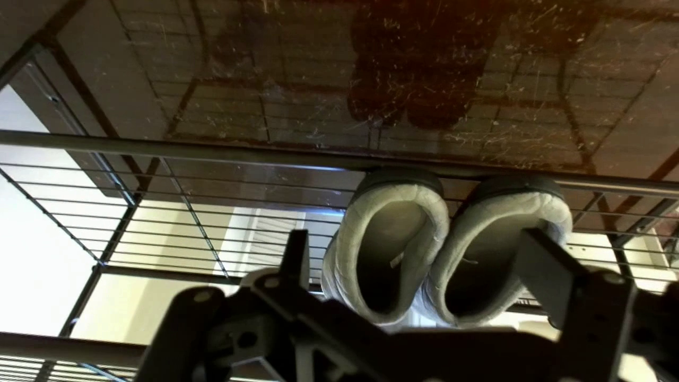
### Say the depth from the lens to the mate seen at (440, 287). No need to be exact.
37 cm

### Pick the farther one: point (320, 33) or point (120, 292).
Point (120, 292)

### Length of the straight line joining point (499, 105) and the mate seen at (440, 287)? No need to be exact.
24 cm

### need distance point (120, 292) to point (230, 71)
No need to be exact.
121 cm

